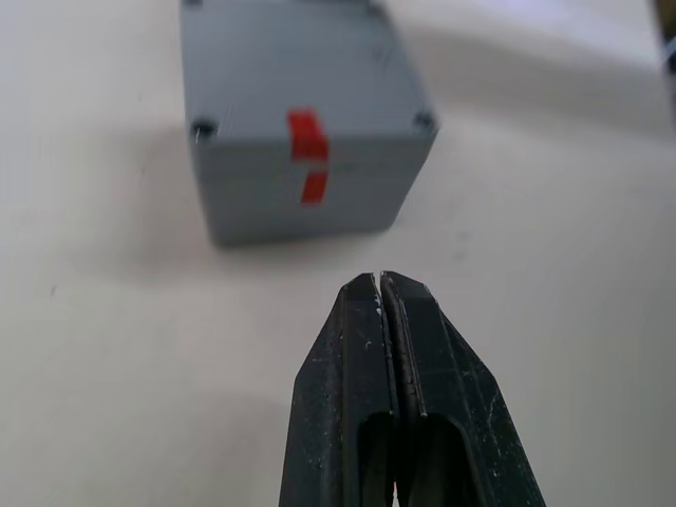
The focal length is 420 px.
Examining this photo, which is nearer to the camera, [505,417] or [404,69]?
[505,417]

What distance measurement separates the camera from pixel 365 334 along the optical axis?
0.230ft

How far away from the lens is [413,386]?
62mm

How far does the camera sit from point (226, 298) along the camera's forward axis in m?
0.148

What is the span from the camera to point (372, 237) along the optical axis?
0.564 feet

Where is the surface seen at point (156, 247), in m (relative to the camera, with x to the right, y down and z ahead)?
(-0.068, -0.001, 0.154)

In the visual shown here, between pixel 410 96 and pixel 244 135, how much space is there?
2.30 inches

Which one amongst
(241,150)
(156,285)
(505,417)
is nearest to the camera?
(505,417)

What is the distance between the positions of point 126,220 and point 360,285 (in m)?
0.114

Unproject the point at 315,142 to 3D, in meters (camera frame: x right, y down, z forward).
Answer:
(-0.007, -0.032, 0.122)

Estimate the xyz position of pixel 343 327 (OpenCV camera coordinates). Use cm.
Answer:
(0.1, 1.3, 7.2)

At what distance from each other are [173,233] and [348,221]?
0.219 ft

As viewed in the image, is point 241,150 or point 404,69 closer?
point 241,150

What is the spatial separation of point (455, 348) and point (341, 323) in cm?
2.0

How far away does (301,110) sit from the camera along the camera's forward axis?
4.96 inches

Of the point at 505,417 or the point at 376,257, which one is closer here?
the point at 505,417

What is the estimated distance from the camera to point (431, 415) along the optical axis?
5.8cm

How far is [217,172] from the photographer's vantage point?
0.416 ft

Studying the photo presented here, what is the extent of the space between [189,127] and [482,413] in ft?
0.338

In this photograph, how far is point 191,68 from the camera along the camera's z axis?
129 mm

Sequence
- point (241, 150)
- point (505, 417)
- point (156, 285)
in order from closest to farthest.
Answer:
point (505, 417), point (241, 150), point (156, 285)

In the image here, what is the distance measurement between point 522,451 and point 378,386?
2.2cm

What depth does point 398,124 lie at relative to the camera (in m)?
0.130
